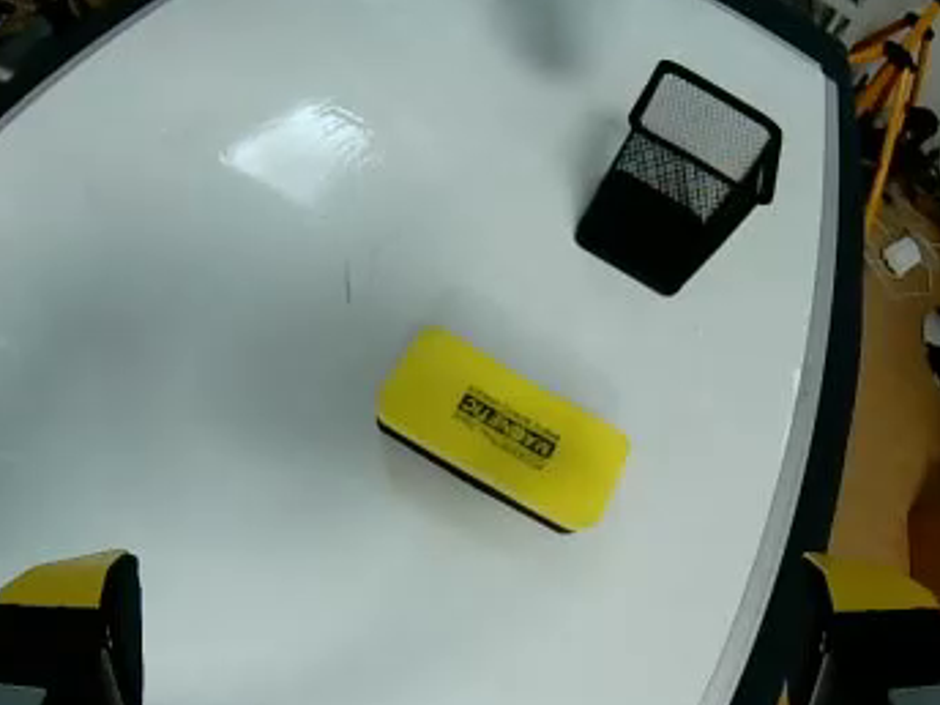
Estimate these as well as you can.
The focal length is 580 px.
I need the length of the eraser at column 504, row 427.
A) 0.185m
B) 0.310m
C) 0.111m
C

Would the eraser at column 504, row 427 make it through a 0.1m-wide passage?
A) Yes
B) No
A

